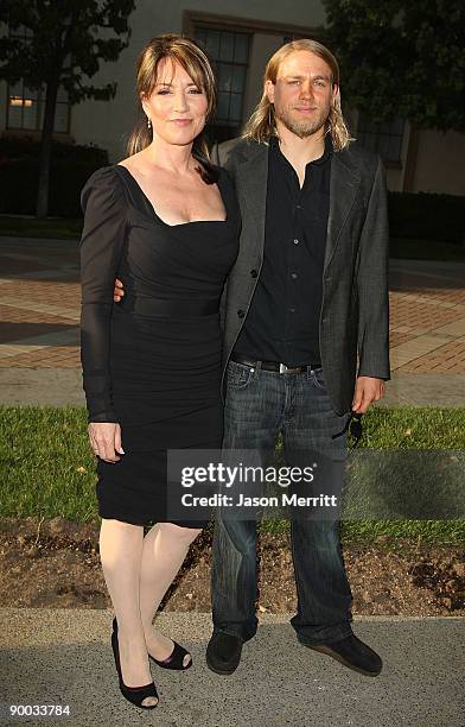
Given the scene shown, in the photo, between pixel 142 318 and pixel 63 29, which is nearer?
pixel 142 318

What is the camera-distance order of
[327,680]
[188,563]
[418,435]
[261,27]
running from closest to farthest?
[327,680], [188,563], [418,435], [261,27]

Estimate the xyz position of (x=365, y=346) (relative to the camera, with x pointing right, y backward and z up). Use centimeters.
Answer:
(49, -327, 6)

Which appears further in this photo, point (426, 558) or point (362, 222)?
point (426, 558)

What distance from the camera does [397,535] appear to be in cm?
475

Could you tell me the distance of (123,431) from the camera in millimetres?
2949

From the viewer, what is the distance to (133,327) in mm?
2883

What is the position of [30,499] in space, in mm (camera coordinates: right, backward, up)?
(-1110, -4852, -746)

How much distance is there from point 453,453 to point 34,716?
3886 millimetres

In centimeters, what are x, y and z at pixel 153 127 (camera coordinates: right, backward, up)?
(-26, -293, 78)

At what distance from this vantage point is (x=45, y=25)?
18234mm

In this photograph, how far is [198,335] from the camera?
2.96 metres

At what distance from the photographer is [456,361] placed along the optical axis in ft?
29.6

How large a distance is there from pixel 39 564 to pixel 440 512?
90.2 inches

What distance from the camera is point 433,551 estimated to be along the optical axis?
4.66m

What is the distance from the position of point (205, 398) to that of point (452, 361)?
6.44 meters

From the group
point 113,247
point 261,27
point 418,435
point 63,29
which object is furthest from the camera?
point 261,27

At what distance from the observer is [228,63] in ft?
82.6

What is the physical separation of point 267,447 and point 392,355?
19.9 ft

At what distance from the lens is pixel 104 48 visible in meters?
19.0

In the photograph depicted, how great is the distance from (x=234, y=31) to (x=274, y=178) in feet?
76.0

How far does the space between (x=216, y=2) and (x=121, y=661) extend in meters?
23.7
